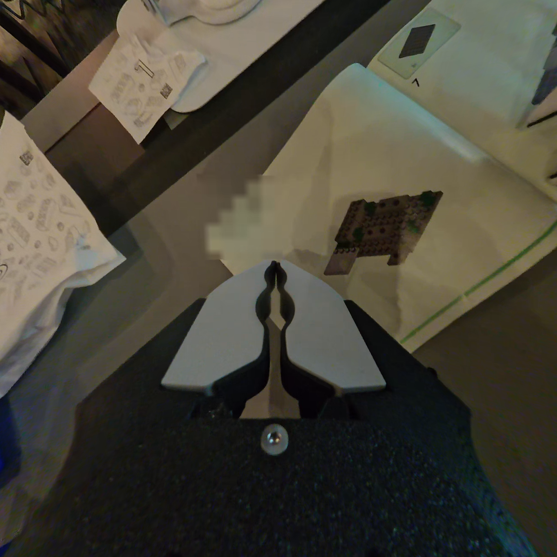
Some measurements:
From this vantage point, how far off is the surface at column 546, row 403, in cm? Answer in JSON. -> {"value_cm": 14.4}
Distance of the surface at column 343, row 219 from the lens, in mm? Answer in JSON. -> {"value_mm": 174}
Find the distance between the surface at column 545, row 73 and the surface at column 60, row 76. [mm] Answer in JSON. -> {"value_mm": 1990}
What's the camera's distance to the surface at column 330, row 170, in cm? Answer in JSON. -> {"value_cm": 17.5}
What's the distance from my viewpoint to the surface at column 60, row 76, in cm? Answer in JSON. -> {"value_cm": 126.1}
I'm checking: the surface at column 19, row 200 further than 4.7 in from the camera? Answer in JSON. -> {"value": true}
